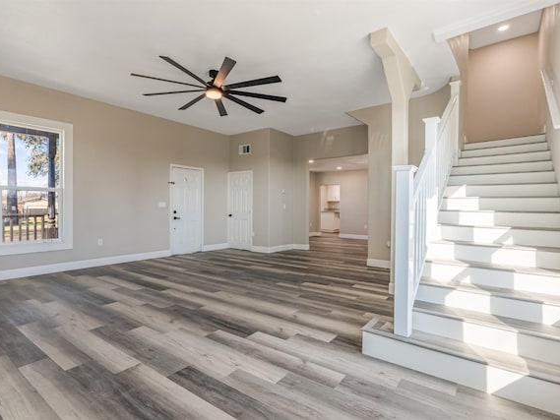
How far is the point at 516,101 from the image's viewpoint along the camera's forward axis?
19.9 feet

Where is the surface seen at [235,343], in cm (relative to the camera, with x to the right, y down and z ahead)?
(-37, 111, 240)

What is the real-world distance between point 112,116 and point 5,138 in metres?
1.67

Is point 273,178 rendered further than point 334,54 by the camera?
Yes

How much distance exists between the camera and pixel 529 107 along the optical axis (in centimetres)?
595

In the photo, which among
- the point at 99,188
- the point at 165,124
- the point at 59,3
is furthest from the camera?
the point at 165,124

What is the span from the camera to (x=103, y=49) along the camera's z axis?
3.60 m

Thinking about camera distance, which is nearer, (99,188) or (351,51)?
(351,51)

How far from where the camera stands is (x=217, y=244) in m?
7.63

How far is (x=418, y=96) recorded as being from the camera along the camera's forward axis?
529cm

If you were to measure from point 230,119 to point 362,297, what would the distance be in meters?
4.77

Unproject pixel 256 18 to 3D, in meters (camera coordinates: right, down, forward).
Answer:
(-0.25, -2.00, 3.03)

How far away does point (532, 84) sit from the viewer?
591 centimetres

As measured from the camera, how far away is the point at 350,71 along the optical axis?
165 inches

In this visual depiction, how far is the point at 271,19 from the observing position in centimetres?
305

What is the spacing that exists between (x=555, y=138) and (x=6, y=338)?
5856 mm

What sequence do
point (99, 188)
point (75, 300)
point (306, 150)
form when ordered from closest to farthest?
point (75, 300), point (99, 188), point (306, 150)

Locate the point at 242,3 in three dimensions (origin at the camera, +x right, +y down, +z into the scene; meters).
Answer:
(-0.36, -2.00, 2.80)

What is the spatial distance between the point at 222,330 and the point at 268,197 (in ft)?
15.8

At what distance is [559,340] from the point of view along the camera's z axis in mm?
1748

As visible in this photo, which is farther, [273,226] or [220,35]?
[273,226]

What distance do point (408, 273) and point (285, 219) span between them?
5.68 meters

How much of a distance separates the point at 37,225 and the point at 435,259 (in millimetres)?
5795
